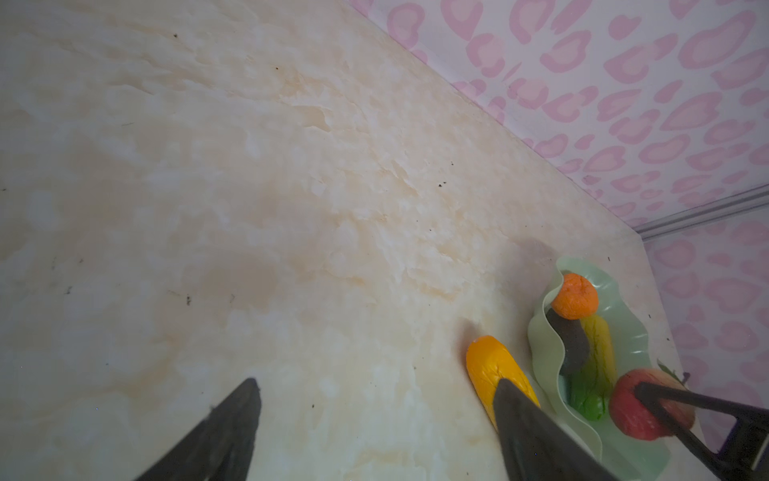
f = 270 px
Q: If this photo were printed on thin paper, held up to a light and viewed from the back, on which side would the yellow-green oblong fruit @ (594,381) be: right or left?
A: Left
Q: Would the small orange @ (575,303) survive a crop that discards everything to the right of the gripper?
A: No
